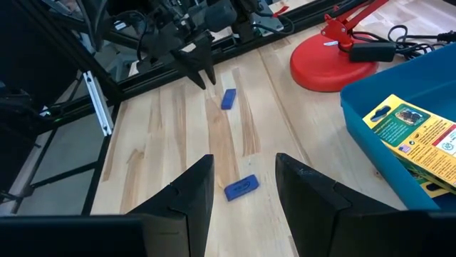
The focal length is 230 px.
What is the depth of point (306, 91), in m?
0.408
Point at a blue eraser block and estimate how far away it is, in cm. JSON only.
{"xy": [246, 185], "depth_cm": 32.9}
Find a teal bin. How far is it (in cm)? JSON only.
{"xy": [420, 81], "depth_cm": 31.2}
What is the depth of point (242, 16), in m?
0.493
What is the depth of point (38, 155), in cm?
207.9
